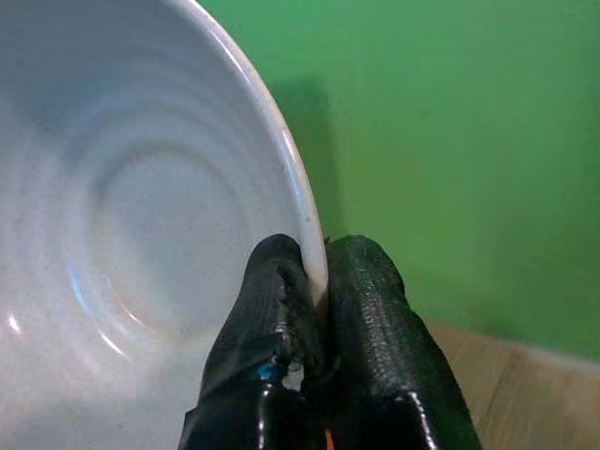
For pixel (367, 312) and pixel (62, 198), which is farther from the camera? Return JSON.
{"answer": "pixel (62, 198)"}

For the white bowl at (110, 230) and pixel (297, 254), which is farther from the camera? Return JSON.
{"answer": "white bowl at (110, 230)"}

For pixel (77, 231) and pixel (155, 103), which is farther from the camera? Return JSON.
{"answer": "pixel (77, 231)"}

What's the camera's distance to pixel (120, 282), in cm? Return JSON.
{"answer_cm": 16.0}

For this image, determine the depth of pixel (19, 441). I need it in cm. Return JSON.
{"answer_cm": 15.4}

